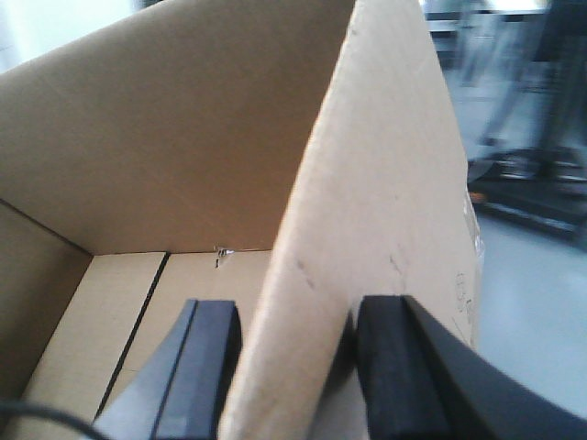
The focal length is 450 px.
depth at point (x=274, y=346) (centimetres): 8.3
further back: point (x=189, y=181) or point (x=226, y=99): point (x=189, y=181)
point (x=94, y=91) depth value (centimetres): 25.1
